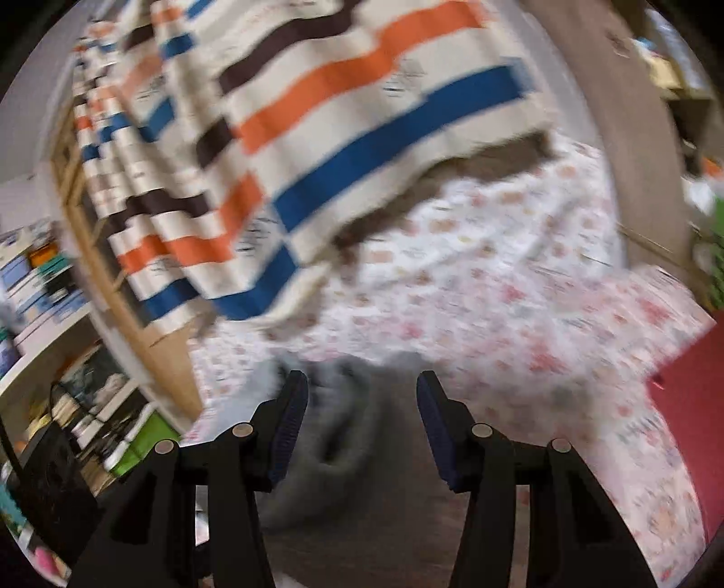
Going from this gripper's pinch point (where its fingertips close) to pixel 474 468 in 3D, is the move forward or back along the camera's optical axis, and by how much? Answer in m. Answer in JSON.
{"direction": "back", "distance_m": 0.065}

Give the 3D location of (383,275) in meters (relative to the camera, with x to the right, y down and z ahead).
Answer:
(0.036, -0.053, 0.505)

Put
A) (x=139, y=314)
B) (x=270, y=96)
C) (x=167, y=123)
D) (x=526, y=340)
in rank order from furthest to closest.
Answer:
(x=139, y=314), (x=167, y=123), (x=270, y=96), (x=526, y=340)

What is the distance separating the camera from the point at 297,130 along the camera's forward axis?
0.360 m

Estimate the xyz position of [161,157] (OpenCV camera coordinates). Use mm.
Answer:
(-478, -351, 461)

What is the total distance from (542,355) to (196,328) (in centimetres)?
86.8

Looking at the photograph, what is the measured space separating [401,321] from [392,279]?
79mm

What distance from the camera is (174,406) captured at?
1177mm

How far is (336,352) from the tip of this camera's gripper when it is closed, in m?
0.389

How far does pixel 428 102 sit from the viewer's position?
33.5 centimetres

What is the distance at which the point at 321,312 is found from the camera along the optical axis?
0.588m

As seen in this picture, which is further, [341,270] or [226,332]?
[226,332]

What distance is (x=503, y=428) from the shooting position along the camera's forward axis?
0.212m

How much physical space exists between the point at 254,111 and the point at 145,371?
140.9 centimetres

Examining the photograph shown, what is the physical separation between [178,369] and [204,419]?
0.794m

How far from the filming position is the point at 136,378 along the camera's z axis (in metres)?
1.032

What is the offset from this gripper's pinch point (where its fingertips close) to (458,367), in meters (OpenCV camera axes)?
(0.114, 0.039, 0.186)

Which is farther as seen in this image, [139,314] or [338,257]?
[139,314]

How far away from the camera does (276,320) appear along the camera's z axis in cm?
53.0

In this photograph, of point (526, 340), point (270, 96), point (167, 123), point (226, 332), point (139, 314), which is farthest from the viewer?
point (139, 314)

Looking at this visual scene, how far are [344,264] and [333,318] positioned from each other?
13.1cm

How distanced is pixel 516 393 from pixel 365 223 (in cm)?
38.2

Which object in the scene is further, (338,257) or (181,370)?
(181,370)

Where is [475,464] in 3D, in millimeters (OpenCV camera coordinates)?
(32, 45, 65)

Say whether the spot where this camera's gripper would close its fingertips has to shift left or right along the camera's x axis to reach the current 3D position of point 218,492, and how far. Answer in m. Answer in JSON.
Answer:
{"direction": "left", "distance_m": 0.037}

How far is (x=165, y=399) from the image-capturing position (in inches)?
45.05

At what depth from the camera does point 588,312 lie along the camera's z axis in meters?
0.259
